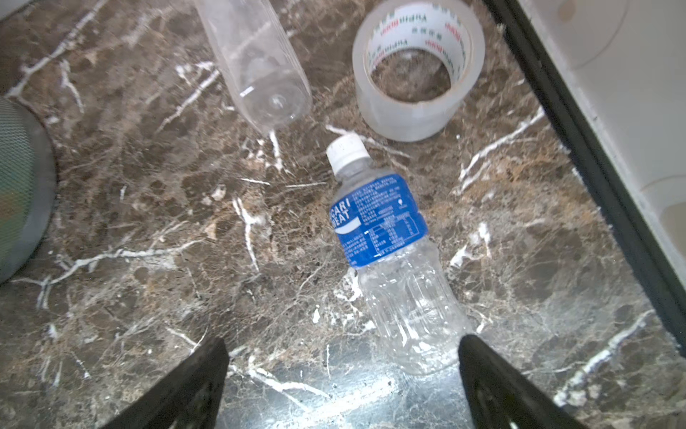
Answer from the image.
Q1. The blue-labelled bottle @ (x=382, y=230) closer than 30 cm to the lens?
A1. Yes

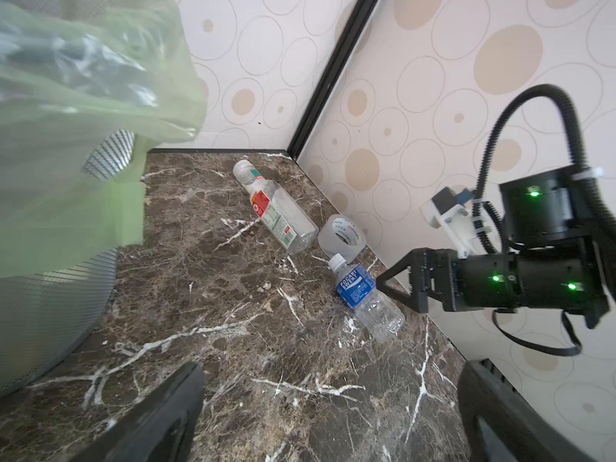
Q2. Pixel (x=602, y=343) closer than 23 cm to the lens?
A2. No

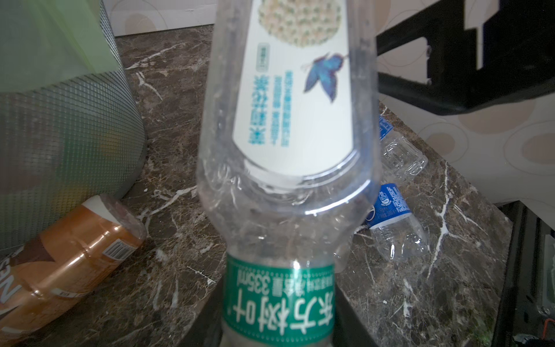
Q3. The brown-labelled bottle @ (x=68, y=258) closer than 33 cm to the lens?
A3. Yes

